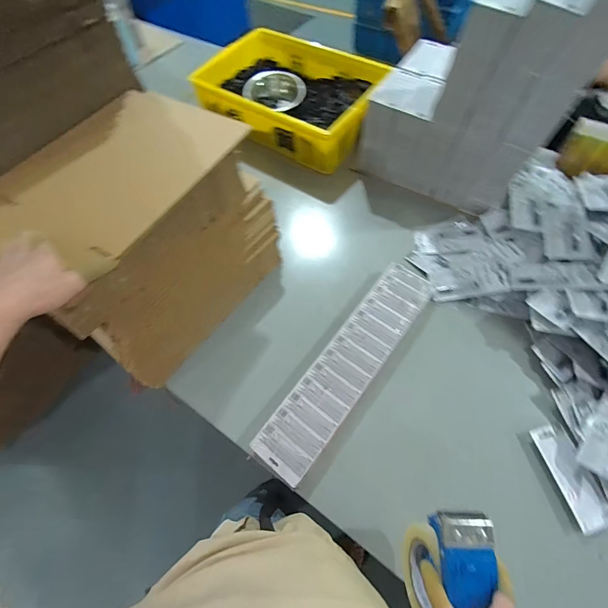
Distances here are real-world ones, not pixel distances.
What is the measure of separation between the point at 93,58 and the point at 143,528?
61.22 inches

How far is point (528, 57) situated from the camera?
0.543m

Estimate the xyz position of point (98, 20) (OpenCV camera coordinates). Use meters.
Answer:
(-0.361, -0.499, 0.547)

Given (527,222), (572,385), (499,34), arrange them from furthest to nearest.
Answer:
(527,222) > (572,385) > (499,34)

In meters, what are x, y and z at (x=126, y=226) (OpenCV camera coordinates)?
(-0.286, -0.125, 0.502)

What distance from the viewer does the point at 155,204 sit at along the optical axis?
1.734ft

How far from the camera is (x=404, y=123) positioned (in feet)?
2.447

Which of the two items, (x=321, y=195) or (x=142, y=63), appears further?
(x=142, y=63)

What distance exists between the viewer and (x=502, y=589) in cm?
35.8

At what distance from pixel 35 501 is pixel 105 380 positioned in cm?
47.3

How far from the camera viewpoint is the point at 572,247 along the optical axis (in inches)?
26.52

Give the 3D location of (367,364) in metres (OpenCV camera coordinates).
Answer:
(0.131, 0.125, 0.638)

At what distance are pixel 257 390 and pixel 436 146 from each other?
0.710 m

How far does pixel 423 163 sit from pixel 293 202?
364 mm

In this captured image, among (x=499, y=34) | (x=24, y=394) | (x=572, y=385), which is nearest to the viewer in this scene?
(x=499, y=34)

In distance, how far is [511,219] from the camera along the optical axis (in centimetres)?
74.0

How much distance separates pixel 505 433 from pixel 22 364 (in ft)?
5.096

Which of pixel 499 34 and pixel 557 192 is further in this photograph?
pixel 557 192

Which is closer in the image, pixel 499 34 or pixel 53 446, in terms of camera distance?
pixel 499 34

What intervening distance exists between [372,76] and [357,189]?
0.414 metres

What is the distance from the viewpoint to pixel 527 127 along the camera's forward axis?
61.3cm

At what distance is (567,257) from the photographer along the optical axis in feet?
2.186

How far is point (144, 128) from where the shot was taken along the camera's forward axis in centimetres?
56.8
